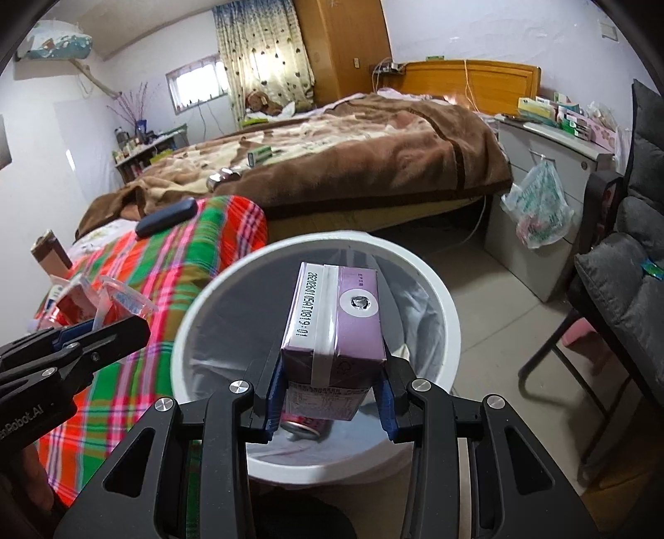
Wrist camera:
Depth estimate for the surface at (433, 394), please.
About 6.9 centimeters from the camera.
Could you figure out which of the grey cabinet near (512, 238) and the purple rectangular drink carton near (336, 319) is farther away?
The grey cabinet, it's more distant.
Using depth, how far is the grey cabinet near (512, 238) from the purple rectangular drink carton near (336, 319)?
My estimate is 93.7 centimeters.
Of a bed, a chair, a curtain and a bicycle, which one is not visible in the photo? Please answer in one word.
Bicycle
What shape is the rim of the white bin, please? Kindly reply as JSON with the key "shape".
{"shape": "round"}
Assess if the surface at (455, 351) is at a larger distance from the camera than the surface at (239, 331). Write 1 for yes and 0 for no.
0
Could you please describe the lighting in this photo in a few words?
Bright, with daylight from a window
